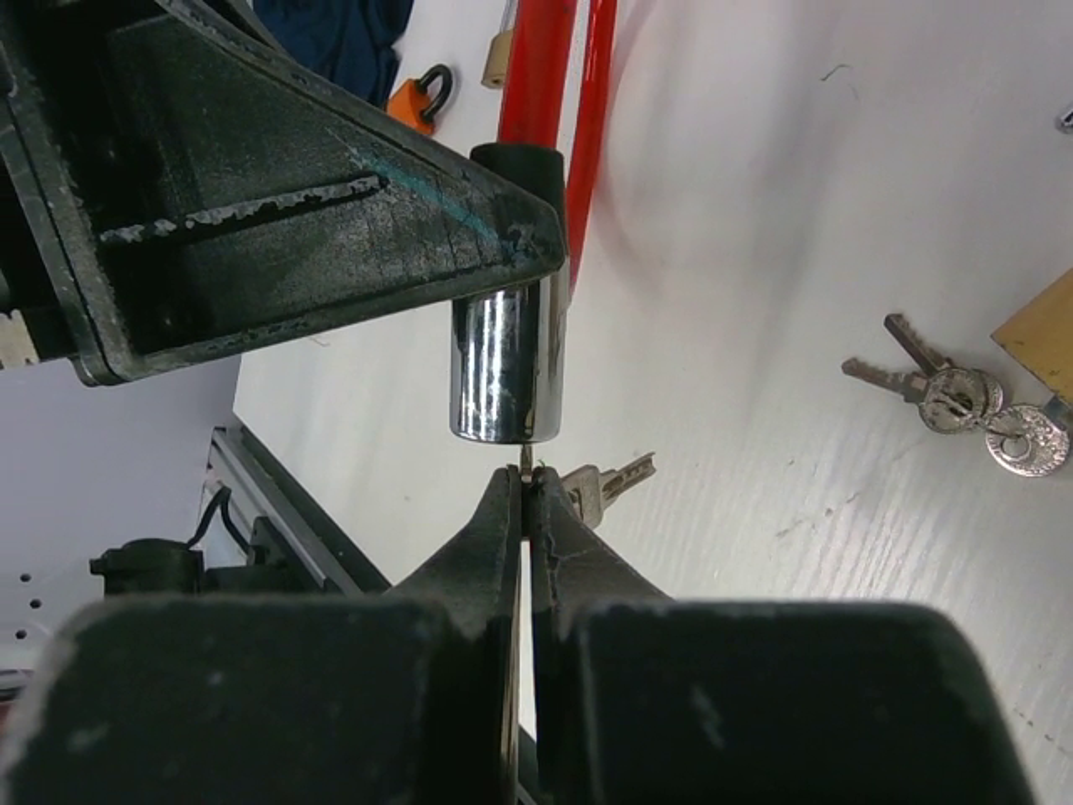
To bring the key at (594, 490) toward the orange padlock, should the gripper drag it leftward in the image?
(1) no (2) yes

2

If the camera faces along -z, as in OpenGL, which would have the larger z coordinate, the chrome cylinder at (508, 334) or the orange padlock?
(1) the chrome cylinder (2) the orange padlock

1

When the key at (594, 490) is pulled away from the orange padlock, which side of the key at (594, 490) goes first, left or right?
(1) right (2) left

1

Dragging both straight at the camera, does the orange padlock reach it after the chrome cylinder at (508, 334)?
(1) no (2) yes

2

